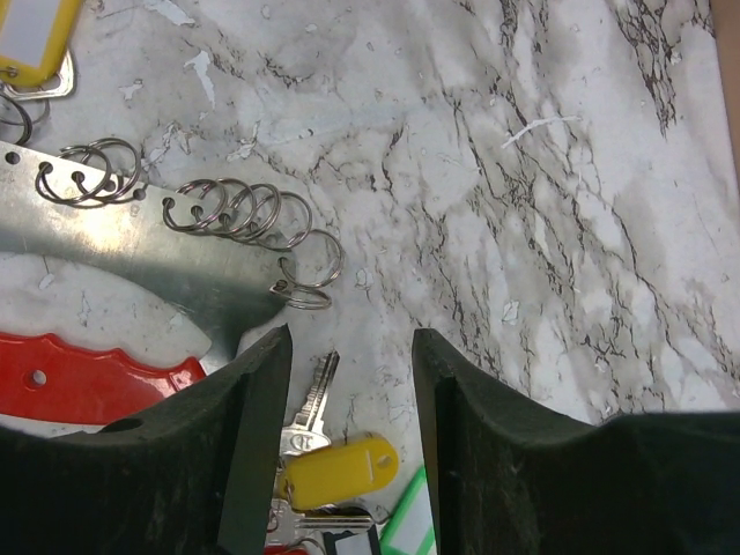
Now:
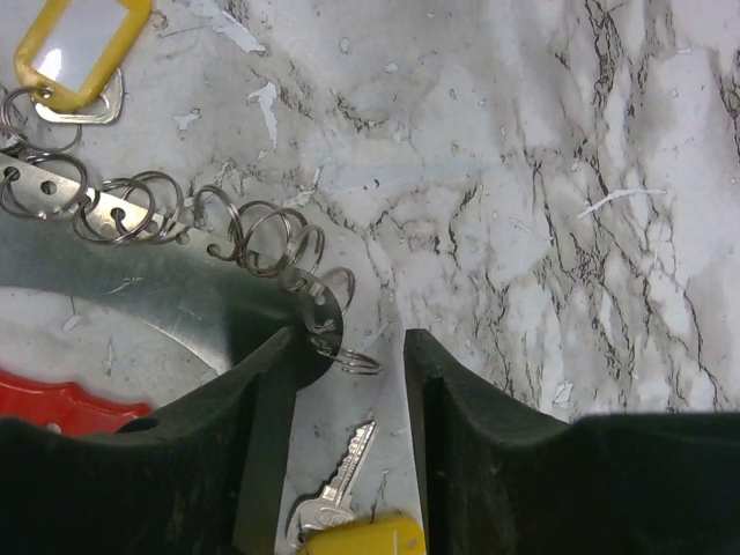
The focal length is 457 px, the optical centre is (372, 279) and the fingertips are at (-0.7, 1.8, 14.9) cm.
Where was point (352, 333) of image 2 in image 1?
[304, 270]
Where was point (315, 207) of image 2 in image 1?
[256, 158]
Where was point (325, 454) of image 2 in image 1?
[293, 385]
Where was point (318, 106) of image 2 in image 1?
[249, 68]
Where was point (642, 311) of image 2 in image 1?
[574, 229]
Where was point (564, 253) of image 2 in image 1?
[493, 181]
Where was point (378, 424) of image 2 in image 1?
[340, 355]
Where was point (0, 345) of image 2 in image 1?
out of view
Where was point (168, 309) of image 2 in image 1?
[133, 262]
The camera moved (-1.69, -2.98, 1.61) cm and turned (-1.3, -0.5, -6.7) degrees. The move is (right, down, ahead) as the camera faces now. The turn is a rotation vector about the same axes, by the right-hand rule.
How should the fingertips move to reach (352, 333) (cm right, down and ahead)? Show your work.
Match in image 1: (304, 270)
Lens distortion: small
With the camera's turn undone = (304, 270) rotated by (1.3, 0.5, 6.7) degrees = (310, 252)
Shift in y = 252 − 333 = -81 px
Pixels from centre = 252 − 279 = -27 px
Depth = (focal length × move down − pixels from centre × move ahead) / shift = (457 × (-2.98) − (-27) × 1.61) / (-81) = (-1361.86 − (-43.47)) / (-81) = -1318.39 / (-81) = 16.3 cm
Right of the camera = (x − centre x) × depth / focal length = (352 − 372) × 16.3 / 457 = -0.7 cm
Down from the camera = (y − centre y) × depth / focal length = (333 − 279) × 16.3 / 457 = 1.9 cm
From the fingertips = (right, down, depth) − fingertips = (-0.7, 1.9, 16.3) − (-0.7, 1.8, 14.9) = (0.0, 0.1, 1.4) cm
Between the fingers? maybe
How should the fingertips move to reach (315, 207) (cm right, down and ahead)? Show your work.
Match in image 1: (256, 158)
Lens distortion: small
With the camera's turn undone = (256, 158) rotated by (1.3, 0.5, 6.7) degrees = (275, 135)
Shift in y = 135 − 207 = -72 px
Pixels from centre = 135 − 279 = -144 px
Depth = (focal length × move down − pixels from centre × move ahead) / shift = (457 × (-2.98) − (-144) × 1.61) / (-72) = (-1361.86 − (-231.84)) / (-72) = -1130.02 / (-72) = 15.7 cm
Right of the camera = (x − centre x) × depth / focal length = (315 − 372) × 15.7 / 457 = -2.0 cm
Down from the camera = (y − centre y) × depth / focal length = (207 − 279) × 15.7 / 457 = -2.5 cm
From the fingertips = (right, down, depth) − fingertips = (-2.0, -2.5, 15.7) − (-0.7, 1.8, 14.9) = (-1.3, -4.3, 0.8) cm
Between the fingers? no
